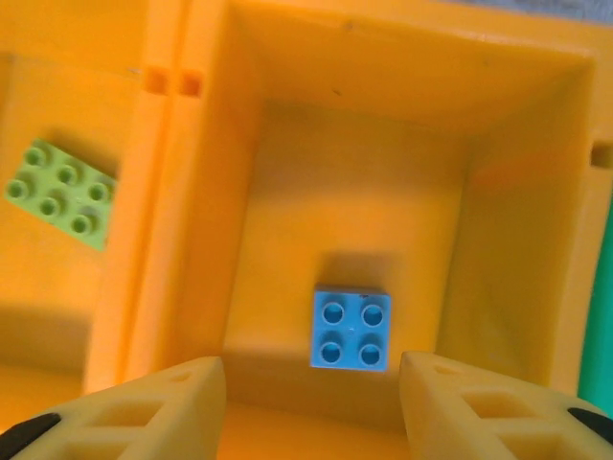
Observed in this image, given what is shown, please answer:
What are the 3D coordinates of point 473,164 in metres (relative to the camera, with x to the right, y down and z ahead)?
(0.073, -0.029, 0.164)

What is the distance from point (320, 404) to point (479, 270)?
94 millimetres

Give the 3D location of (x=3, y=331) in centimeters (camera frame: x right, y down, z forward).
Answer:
(-14.4, 4.8, 17.5)

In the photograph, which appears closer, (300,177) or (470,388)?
(470,388)

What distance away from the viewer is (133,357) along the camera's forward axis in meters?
0.098

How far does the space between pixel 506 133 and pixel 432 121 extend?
0.106 feet

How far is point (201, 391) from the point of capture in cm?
7.5

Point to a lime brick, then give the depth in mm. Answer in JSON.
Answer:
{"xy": [62, 195], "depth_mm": 165}

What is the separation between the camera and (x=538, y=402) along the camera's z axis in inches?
2.55

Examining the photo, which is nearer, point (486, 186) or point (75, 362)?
point (486, 186)

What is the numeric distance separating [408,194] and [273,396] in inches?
4.45

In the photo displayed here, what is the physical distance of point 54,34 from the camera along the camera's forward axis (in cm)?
13.6

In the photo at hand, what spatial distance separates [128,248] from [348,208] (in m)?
0.101

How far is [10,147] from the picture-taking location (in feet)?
0.570

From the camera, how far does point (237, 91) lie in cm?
12.0

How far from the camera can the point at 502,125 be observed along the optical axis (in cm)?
14.2

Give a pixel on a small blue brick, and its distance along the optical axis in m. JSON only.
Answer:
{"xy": [351, 328], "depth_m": 0.154}

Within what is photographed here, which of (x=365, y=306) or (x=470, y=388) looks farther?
(x=365, y=306)

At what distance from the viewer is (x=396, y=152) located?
0.566 ft
